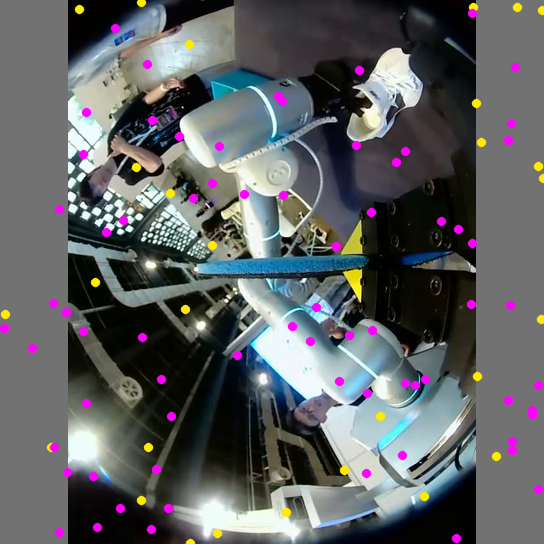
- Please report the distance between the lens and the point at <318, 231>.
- 2.79 m
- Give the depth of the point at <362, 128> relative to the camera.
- 0.31 m
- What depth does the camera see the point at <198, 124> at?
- 0.15 m
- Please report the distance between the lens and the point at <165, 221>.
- 6.06 m
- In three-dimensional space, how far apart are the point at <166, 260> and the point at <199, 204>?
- 2.72 m
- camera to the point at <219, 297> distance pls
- 7.29 m
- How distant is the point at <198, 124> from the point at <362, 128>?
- 0.37 m
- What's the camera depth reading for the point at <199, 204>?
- 6.55 m
